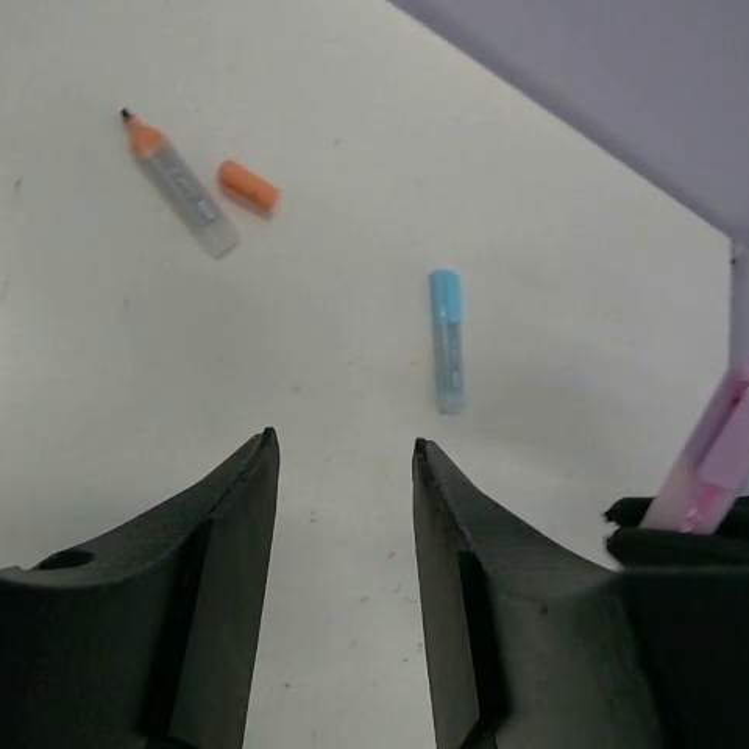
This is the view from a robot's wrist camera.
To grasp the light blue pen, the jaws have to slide right.
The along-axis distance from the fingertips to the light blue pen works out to 26.3 cm.
